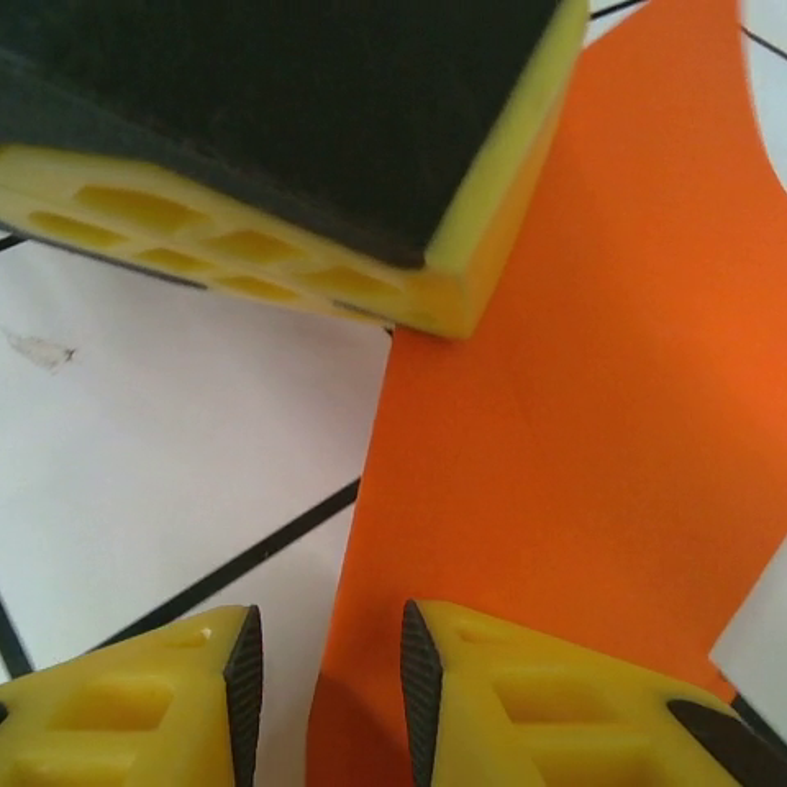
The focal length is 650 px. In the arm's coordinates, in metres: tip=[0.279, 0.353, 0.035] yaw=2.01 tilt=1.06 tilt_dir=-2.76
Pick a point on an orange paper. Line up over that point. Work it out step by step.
Orange paper: pixel (589, 474)
Where the gripper would land: (322, 673)
Error right in the picture ≈ 0.055 m
Error up in the picture ≈ 0.037 m
Picture right, in the arm's axes = (cos(yaw), sin(yaw)) = (cos(2.01), sin(2.01)) = (-0.425, 0.905)
Picture up, in the arm's axes = (-sin(yaw), cos(yaw)) = (-0.905, -0.425)
Move = error right × picture right + error up × picture up = 0.055 × (-0.425, 0.905) + 0.037 × (-0.905, -0.425) = (-0.057, 0.034) m
New position = tip + move = (0.279, 0.353) + (-0.057, 0.034) = (0.222, 0.387) m
Distance to move = √((-0.057)² + 0.034²) = 0.066 m
Lined up already (within 0.02 m)? 0.066 ≥ 0.02, so no
